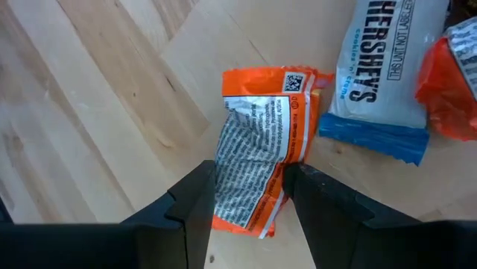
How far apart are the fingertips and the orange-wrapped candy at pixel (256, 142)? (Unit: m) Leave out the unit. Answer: 0.023
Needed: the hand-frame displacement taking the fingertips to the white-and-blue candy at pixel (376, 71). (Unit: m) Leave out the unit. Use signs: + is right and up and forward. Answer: +0.029, +0.048, -0.027
